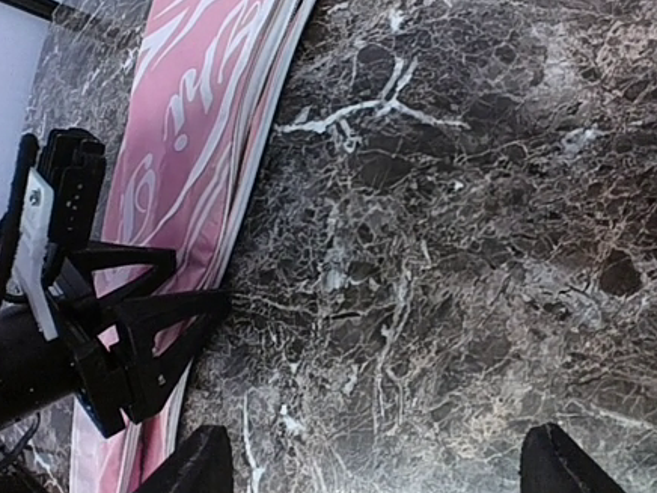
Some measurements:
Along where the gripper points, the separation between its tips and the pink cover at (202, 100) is 253 mm.
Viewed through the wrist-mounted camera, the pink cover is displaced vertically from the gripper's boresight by 2 mm up.
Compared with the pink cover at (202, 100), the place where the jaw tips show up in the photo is lower.
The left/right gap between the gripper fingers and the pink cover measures 114 mm to the left.
